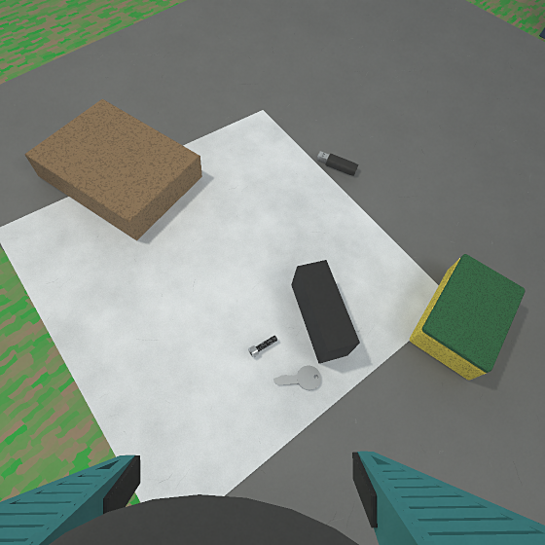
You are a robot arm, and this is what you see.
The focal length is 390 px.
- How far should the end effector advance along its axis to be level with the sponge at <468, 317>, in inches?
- Close to 8.4 in.
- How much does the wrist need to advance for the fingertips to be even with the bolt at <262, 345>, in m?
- Looks like 0.211 m.
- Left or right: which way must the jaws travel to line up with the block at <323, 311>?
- Right, judging by the image.
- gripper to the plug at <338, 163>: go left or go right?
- It's right for the plug at <338, 163>.
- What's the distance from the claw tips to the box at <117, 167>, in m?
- The fingertips are 0.333 m from the box at <117, 167>.
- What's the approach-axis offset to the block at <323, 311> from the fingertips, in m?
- Close to 0.199 m.
